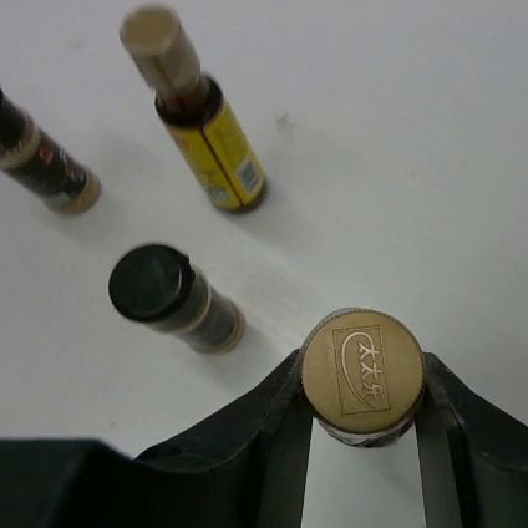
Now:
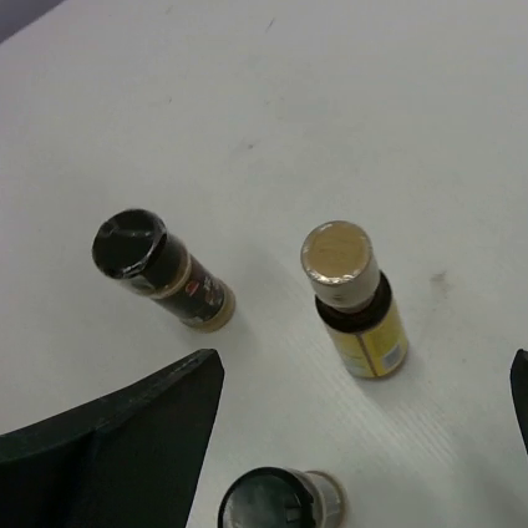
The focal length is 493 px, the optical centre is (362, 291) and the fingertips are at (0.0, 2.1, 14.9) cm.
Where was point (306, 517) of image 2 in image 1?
[187, 288]
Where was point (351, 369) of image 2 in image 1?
[216, 199]
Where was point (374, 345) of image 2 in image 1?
[223, 150]
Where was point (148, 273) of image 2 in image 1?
out of view
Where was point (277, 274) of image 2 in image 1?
[138, 155]
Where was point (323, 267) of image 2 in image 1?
[138, 37]
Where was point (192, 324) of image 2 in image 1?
[58, 205]
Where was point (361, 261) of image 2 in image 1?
[170, 30]
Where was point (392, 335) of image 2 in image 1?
[238, 144]
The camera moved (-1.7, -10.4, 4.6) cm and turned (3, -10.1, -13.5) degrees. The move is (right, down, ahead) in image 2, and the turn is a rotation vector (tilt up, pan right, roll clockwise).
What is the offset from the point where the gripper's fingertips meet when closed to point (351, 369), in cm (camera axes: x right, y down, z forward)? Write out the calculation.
Same point in image 1: (216, 199)
Lens distortion: small
With the camera's turn undone = (216, 199) rotated by (-3, 10.1, 13.5) degrees = (328, 208)
Parallax in y = 208 − 369 = -161 px
Pixels from centre = 208 − 291 = -83 px
Depth = (focal length × move down − pixels from centre × move ahead) / parallax = (493 × (-10.4) − (-83) × 4.6) / (-161) = (-5127.2 − (-381.8)) / (-161) = -4745.4 / (-161) = 29.5 cm
Right of the camera = (x − centre x) × depth / focal length = (351 − 362) × 29.5 / 493 = -0.7 cm
Down from the camera = (y − centre y) × depth / focal length = (369 − 291) × 29.5 / 493 = 4.7 cm
Offset = (right, down, depth) − fingertips = (-0.7, 4.7, 29.5) − (0.0, 2.1, 14.9) = (-0.7, 2.6, 14.6) cm
If I closed now, would that point be between the fingertips? no
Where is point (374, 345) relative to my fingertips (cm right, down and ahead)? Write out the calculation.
Same point in image 1: (223, 150)
Lens distortion: small
With the camera's turn undone = (223, 150) rotated by (-3, 10.1, 13.5) degrees = (346, 163)
Parallax in y = 163 − 345 = -182 px
Pixels from centre = 163 − 291 = -128 px
Depth = (focal length × move down − pixels from centre × move ahead) / parallax = (493 × (-10.4) − (-128) × 4.6) / (-182) = (-5127.2 − (-588.8)) / (-182) = -4538.4 / (-182) = 24.9 cm
Right of the camera = (x − centre x) × depth / focal length = (374 − 362) × 24.9 / 493 = 0.6 cm
Down from the camera = (y − centre y) × depth / focal length = (345 − 291) × 24.9 / 493 = 2.7 cm
Offset = (right, down, depth) − fingertips = (0.6, 2.7, 24.9) − (0.0, 2.1, 14.9) = (0.6, 0.6, 10.0) cm
If I closed now, would that point be between the fingertips? no
